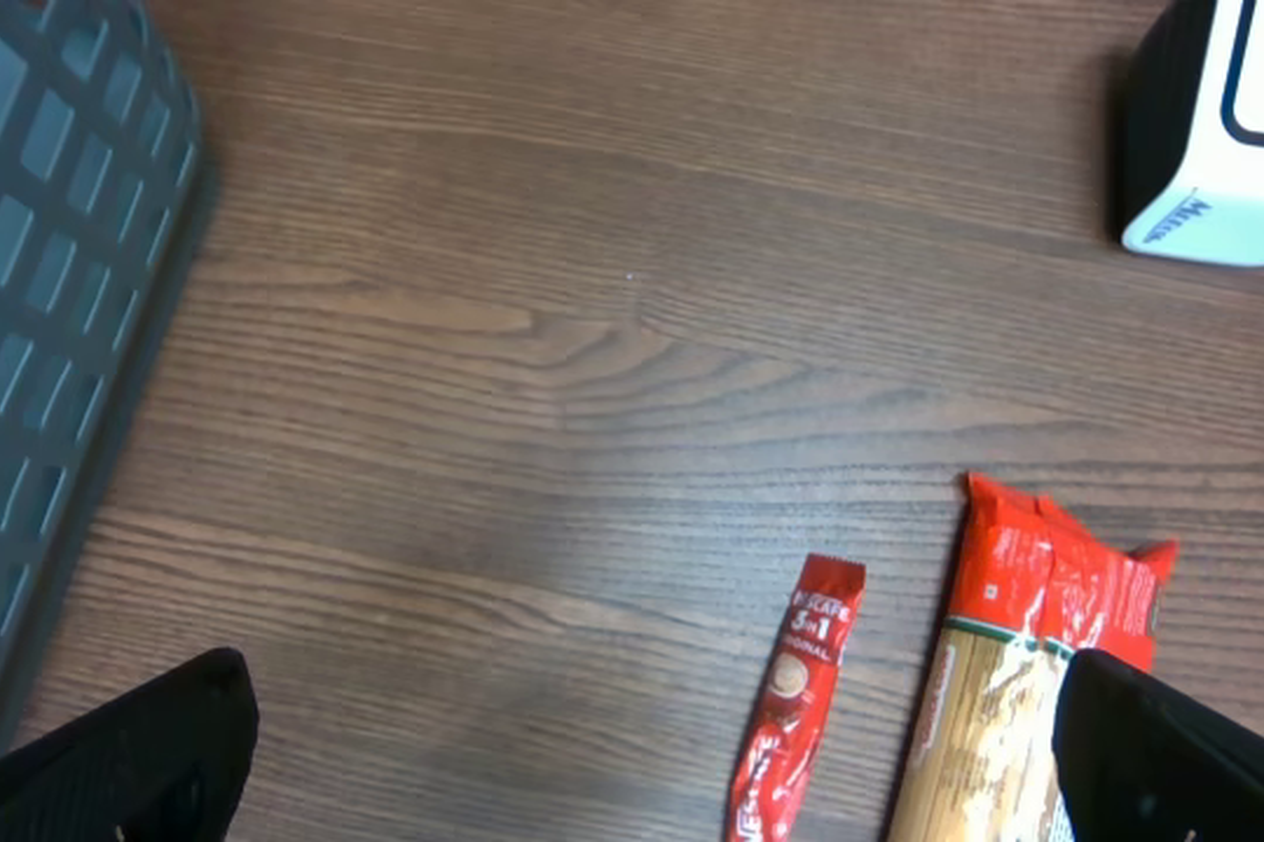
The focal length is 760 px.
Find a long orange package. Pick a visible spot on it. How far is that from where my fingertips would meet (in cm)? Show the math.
Where the fingertips would meet: at (638, 692), depth ≈ 9.5 cm
Long orange package: at (768, 787), depth ≈ 30.5 cm
Ahead = object depth − fingertip depth = 30.5 − 9.5 = 21.0 cm
Right of the fingertips ≈ 5.1 cm
Down from the fingertips ≈ 11.3 cm
Straight-line distance = √(ahead² + right² + down²) = √(21.0² + 5.1² + 11.3²) = 24.4 cm
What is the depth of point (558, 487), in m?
0.34
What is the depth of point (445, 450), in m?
0.34
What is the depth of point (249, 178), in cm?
36.1
